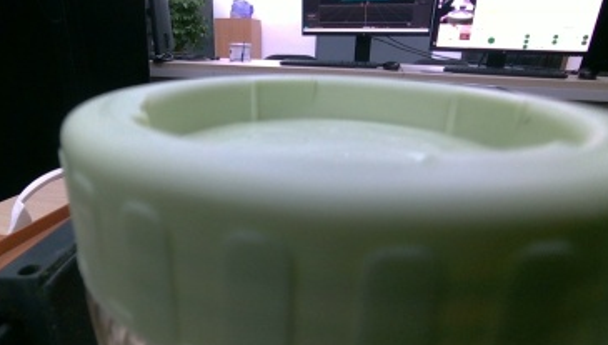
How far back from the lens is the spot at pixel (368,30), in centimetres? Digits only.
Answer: 168.9
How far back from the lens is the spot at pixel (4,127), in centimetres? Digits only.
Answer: 128.3
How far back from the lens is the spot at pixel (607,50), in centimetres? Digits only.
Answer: 163.1
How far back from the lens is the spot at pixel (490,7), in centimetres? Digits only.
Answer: 148.4
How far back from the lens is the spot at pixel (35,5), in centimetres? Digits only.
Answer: 128.0
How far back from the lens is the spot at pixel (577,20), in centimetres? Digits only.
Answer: 142.8
